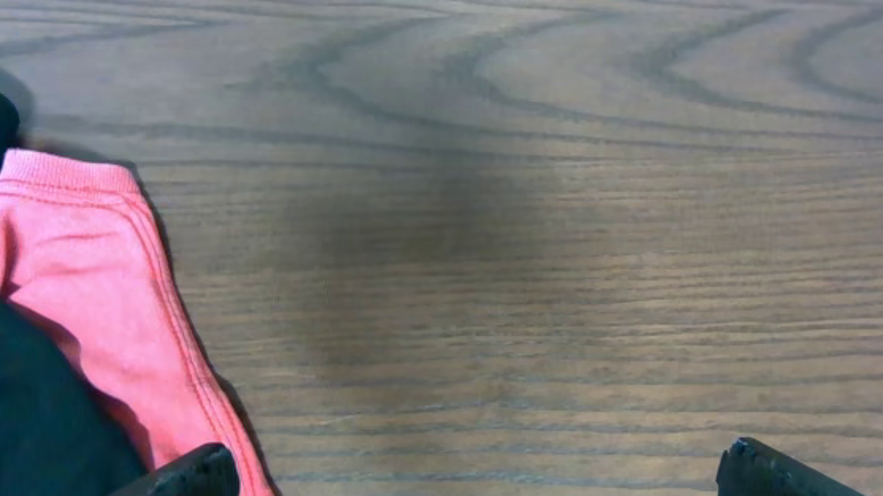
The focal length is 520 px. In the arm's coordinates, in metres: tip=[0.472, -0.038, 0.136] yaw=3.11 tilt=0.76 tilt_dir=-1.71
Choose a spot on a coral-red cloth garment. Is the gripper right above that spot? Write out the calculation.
Coral-red cloth garment: at (72, 246)
Where the gripper would land: (446, 455)
Error right in the image ≈ -0.171 m
Error up in the image ≈ 0.088 m
Image right, in the arm's axes = (cos(yaw), sin(yaw)) = (cos(3.11), sin(3.11)) = (-1.000, 0.032)
Image up, in the arm's axes = (-sin(yaw), cos(yaw)) = (-0.032, -1.000)
Move = error right × image right + error up × image up = -0.171 × (-1.000, 0.032) + 0.088 × (-0.032, -1.000) = (0.168, -0.093) m
New position = tip + move = (0.472, -0.038) + (0.168, -0.093) = (0.640, -0.131) m
Distance to move = √(0.168² + (-0.093)²) = 0.192 m
Lined up (within 0.02 m)? 0.192 ≥ 0.02, so no
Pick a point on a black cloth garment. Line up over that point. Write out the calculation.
Black cloth garment: at (51, 452)
Where the gripper would land: (446, 455)
Error right in the image ≈ -0.155 m
Error up in the image ≈ 0.000 m
Image right, in the arm's axes = (cos(yaw), sin(yaw)) = (cos(3.11), sin(3.11)) = (-1.000, 0.032)
Image up, in the arm's axes = (-sin(yaw), cos(yaw)) = (-0.032, -1.000)
Move = error right × image right + error up × image up = -0.155 × (-1.000, 0.032) + 0.000 × (-0.032, -1.000) = (0.155, -0.005) m
New position = tip + move = (0.472, -0.038) + (0.155, -0.005) = (0.627, -0.043) m
Distance to move = √(0.155² + (-0.005)²) = 0.155 m
Lined up before the move (within 0.02 m)? 0.155 ≥ 0.02, so no
